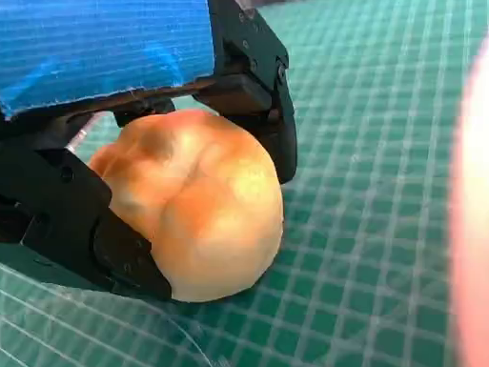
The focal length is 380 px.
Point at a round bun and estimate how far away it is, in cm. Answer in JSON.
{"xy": [193, 180], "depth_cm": 11.5}
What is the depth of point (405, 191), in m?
0.14
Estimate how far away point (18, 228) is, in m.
0.07
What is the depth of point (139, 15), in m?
0.07
